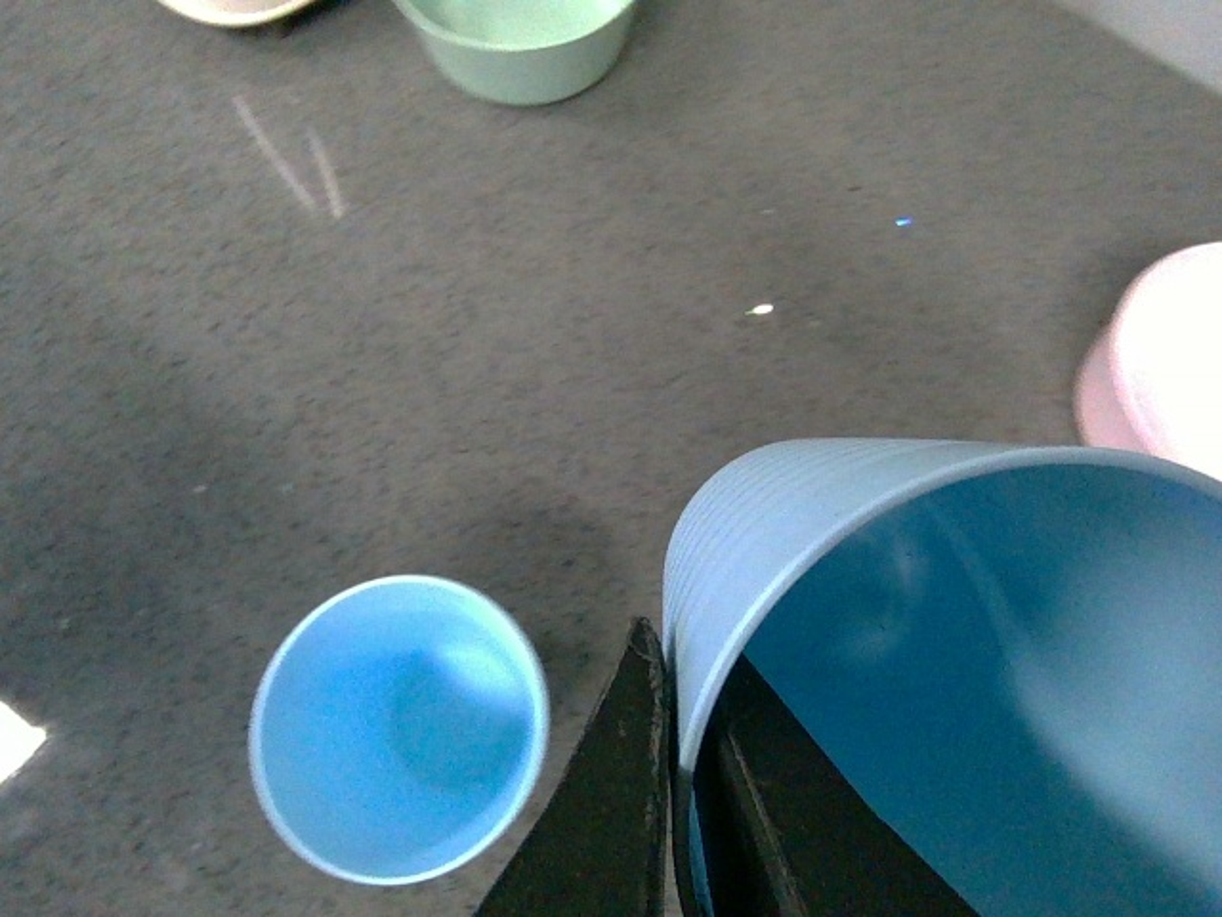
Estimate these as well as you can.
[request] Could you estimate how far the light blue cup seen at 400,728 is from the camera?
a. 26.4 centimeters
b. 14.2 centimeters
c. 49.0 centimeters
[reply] a
